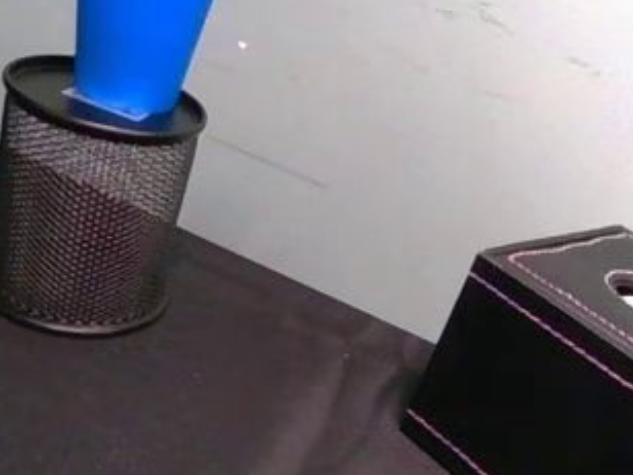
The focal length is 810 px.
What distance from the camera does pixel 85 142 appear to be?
31.6cm

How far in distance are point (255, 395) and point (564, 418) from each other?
5.18 inches

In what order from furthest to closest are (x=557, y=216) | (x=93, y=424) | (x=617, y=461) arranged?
(x=557, y=216)
(x=93, y=424)
(x=617, y=461)

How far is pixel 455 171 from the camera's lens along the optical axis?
0.67 m

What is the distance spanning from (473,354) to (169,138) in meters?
0.15

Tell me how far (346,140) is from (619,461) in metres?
0.45

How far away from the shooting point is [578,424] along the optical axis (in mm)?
296

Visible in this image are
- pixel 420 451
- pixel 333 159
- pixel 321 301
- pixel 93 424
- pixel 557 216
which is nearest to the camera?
pixel 93 424

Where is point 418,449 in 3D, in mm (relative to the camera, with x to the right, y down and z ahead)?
(45, 94, 351)

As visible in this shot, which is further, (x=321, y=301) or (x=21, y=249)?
(x=321, y=301)

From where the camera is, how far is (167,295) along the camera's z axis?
403mm

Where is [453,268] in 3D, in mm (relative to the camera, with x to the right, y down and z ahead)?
(119, 27, 701)

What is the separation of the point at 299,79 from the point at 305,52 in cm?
2.3

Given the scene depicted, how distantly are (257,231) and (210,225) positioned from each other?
0.05 metres

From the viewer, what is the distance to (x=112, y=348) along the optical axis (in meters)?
0.35

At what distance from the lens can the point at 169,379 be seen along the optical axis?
1.138 ft

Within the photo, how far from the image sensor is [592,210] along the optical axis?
64.0cm

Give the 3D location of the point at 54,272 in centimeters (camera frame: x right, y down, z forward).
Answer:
(-11.0, 1.5, 34.1)

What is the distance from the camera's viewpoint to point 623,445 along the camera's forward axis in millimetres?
283

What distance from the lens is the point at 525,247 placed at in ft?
1.12

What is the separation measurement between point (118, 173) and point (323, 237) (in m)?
0.42

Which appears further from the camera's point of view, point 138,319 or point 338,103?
point 338,103

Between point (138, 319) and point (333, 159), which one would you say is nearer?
point (138, 319)
